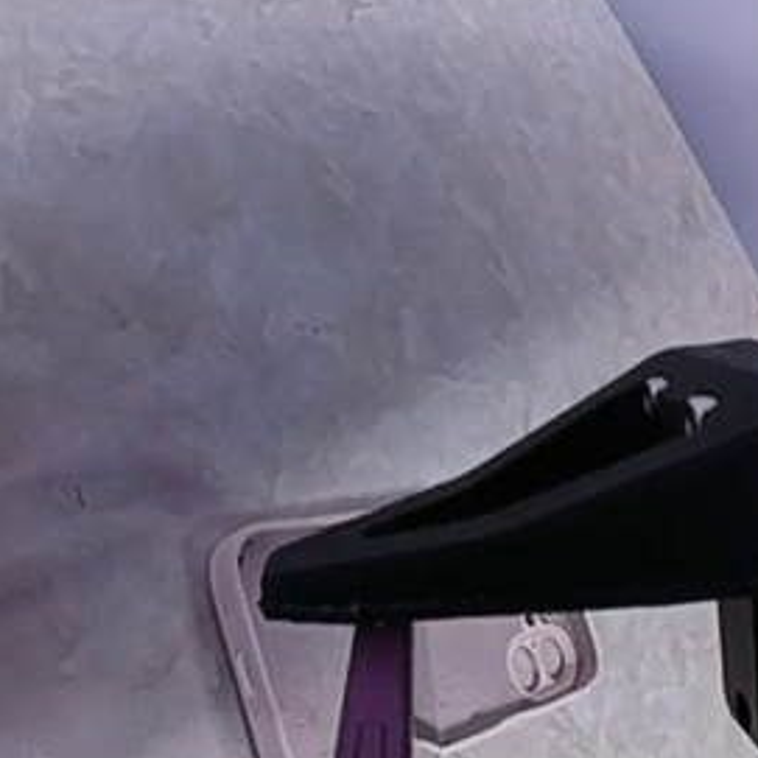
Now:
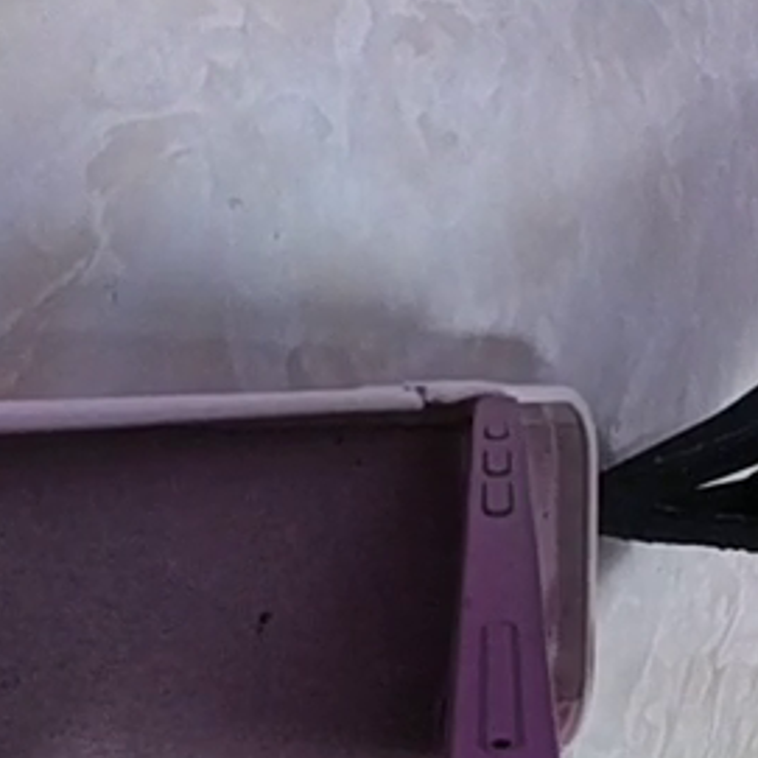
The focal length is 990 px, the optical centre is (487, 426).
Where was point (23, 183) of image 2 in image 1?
out of view
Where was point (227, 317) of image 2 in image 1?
out of view
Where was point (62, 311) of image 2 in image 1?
out of view
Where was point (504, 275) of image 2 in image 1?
[171, 231]
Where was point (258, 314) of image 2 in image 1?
out of view
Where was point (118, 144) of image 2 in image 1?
out of view
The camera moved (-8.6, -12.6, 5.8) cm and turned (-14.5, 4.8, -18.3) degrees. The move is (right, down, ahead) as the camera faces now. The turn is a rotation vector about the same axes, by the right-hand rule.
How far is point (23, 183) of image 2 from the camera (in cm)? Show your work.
Match in image 1: out of view, so can't triangulate
Estimated depth ≈ 10.3 cm
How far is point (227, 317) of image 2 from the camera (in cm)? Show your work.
Match in image 1: out of view, so can't triangulate
Estimated depth ≈ 13.1 cm
